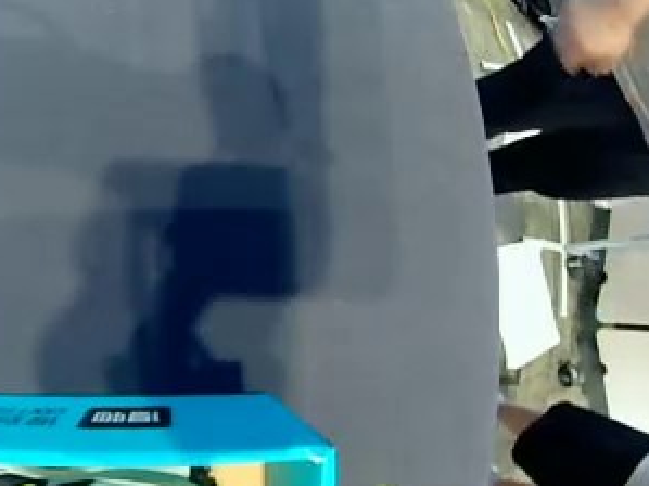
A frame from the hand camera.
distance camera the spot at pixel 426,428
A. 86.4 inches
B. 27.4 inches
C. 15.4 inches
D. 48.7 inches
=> C
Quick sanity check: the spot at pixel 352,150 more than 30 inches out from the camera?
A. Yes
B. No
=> B
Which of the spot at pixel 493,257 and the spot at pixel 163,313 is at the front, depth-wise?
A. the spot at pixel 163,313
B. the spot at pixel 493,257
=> A
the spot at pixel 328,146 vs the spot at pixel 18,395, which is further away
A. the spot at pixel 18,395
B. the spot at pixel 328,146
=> B
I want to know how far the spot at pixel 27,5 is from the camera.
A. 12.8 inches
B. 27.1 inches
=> A
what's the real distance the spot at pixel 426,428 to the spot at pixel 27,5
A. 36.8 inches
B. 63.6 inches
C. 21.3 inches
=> C
